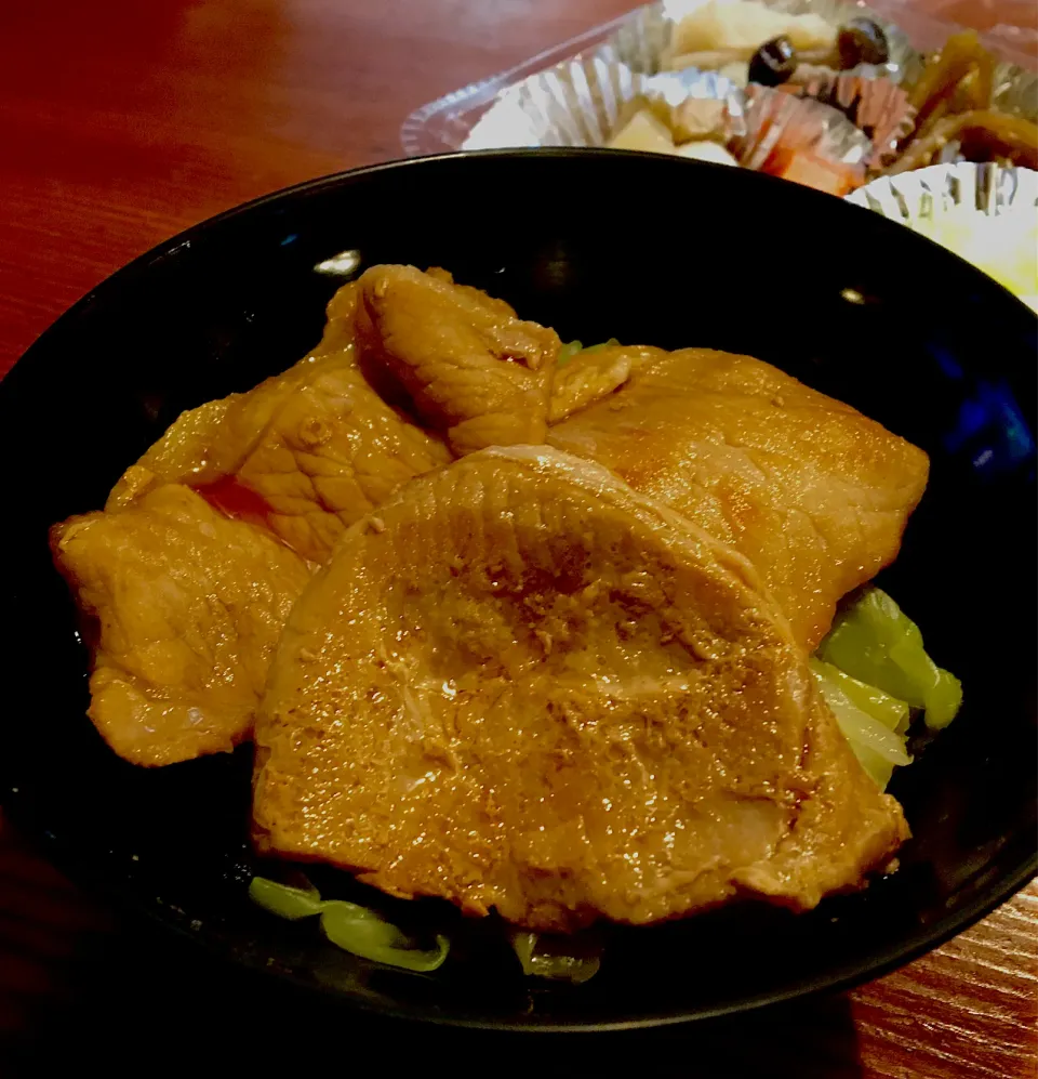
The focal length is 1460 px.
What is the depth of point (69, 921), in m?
0.259
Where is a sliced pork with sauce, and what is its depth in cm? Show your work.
Location: (557, 712)
Edge pixels: (281, 642), (892, 799)
Apparent span = sqrt((892 - 281)^2 + (799 - 642)^2) = 631 px
Actual span ≈ 9.8 cm
Distance = focal length * actual span / apparent span = 1460 * 9.8 / 631 = 22.7 cm
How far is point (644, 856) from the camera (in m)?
0.218
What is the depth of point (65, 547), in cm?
24.8
